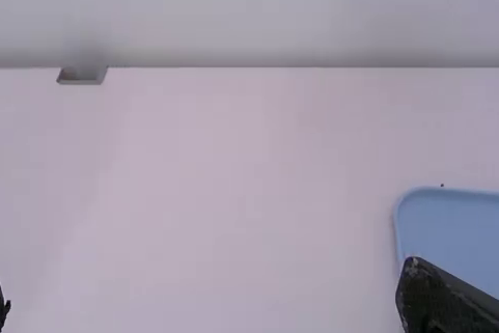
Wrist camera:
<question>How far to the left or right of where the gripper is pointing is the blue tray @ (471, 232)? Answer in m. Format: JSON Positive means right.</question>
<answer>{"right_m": 0.233}</answer>
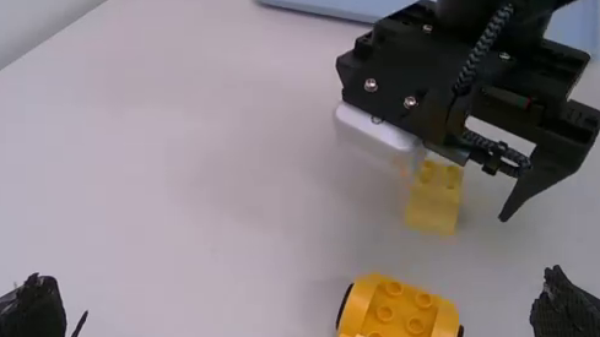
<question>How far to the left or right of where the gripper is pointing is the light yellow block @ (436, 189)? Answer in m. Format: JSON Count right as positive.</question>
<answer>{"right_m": 0.092}</answer>
